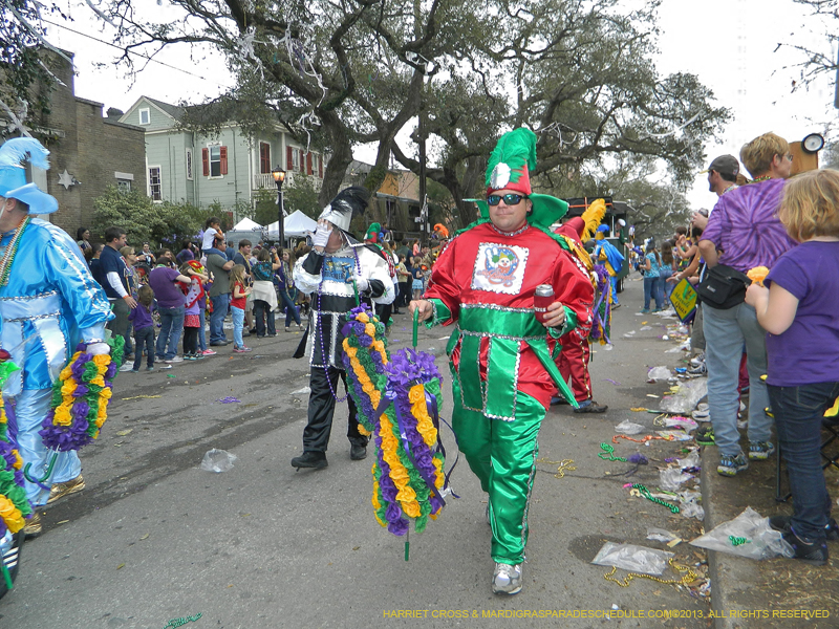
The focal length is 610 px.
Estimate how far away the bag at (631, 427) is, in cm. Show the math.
Edge pixels: (616, 425), (643, 430)
Real size across the line of sight ≈ 21.4 cm
Size in the image = √((643 - 616)² + (430 - 425)²) = 27 px
Depth = focal length · real size / size in the image = 610 · 21.4 / 27 = 483.5 cm
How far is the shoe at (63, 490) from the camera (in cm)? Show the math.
Edge pixels: (47, 500), (85, 484)
Real size across the line of sight ≈ 24.1 cm
Size in the image = √((85 - 47)² + (500 - 484)²) = 41 px
Depth = focal length · real size / size in the image = 610 · 24.1 / 41 = 358.6 cm
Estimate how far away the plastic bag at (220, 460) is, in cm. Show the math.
Edge pixels: (202, 459), (236, 459)
Real size across the line of sight ≈ 23.3 cm
Size in the image = 236 - 202 = 34 px
Depth = focal length · real size / size in the image = 610 · 23.3 / 34 = 418.0 cm
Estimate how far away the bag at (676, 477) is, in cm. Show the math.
Edge pixels: (659, 477), (693, 477)
Real size across the line of sight ≈ 21.5 cm
Size in the image = 693 - 659 = 34 px
Depth = focal length · real size / size in the image = 610 · 21.5 / 34 = 385.7 cm
